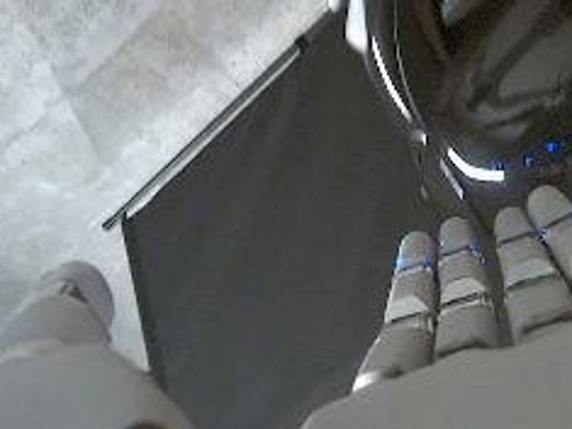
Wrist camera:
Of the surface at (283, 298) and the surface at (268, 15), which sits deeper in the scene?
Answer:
The surface at (268, 15).
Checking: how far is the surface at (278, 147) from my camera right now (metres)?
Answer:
About 1.090 m.
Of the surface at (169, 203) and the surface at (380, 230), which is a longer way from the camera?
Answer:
The surface at (169, 203).
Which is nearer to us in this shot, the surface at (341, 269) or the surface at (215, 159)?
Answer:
The surface at (341, 269).
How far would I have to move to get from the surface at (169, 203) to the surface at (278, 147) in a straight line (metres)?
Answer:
About 0.296 m.
